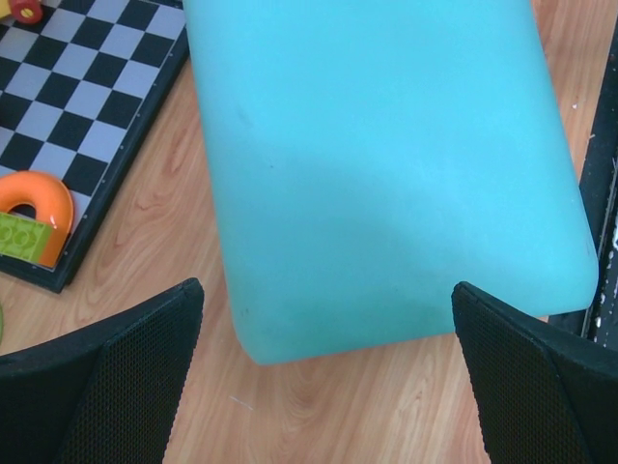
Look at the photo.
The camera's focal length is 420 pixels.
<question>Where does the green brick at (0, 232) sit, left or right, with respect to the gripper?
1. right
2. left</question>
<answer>2. left</answer>
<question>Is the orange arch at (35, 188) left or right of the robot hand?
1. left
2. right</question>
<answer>1. left</answer>
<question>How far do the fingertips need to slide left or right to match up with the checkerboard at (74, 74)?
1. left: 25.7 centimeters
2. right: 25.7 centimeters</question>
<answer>1. left: 25.7 centimeters</answer>
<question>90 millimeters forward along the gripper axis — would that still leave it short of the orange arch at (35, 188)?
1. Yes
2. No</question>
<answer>1. Yes</answer>
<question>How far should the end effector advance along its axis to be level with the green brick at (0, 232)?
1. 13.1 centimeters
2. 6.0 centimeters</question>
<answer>1. 13.1 centimeters</answer>
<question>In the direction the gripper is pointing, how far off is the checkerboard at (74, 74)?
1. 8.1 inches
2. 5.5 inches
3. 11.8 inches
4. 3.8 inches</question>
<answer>3. 11.8 inches</answer>
